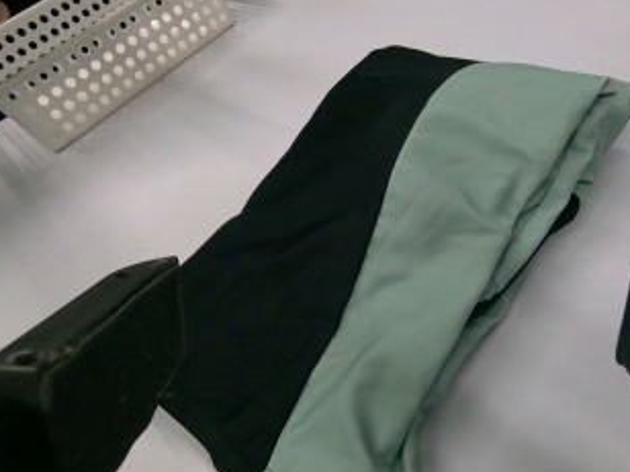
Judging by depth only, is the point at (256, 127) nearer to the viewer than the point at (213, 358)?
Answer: no
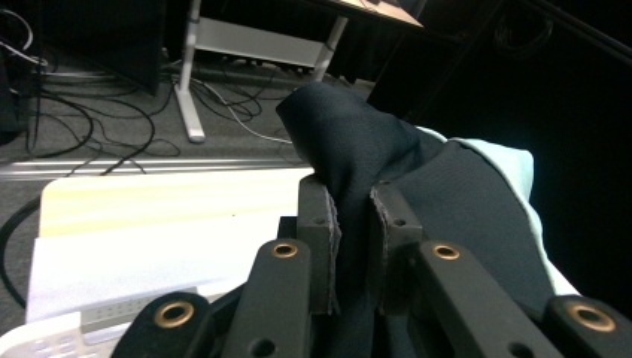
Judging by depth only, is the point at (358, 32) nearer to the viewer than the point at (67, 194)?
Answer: no
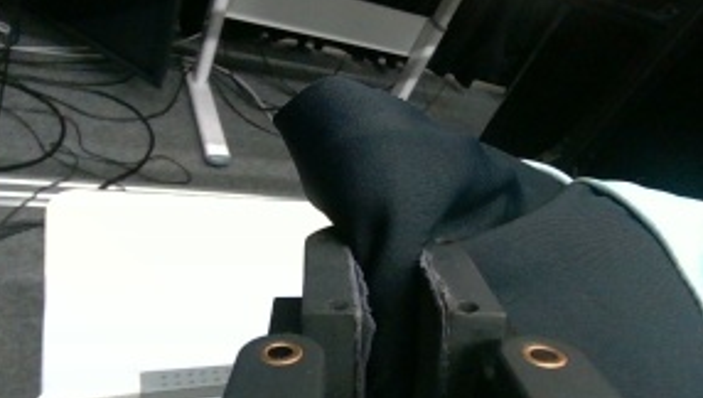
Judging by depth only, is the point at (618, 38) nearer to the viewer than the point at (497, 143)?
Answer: yes
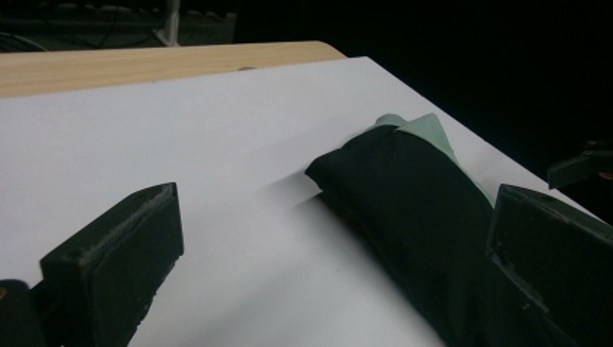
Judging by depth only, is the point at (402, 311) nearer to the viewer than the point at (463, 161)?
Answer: yes
